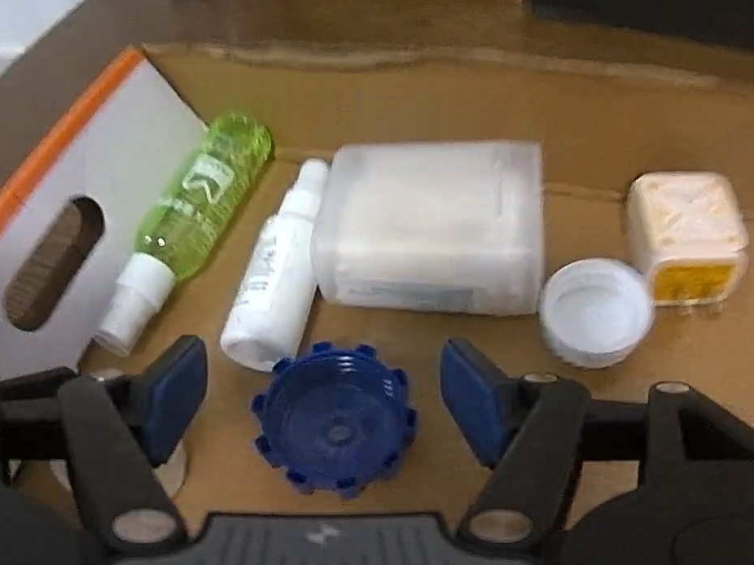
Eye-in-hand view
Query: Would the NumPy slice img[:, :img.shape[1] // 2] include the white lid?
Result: no
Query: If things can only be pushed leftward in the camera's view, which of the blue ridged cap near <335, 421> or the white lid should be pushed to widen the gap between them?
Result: the blue ridged cap
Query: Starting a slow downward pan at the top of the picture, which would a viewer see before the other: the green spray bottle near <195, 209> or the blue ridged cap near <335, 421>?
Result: the green spray bottle
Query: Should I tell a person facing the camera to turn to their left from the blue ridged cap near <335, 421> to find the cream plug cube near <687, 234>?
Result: yes
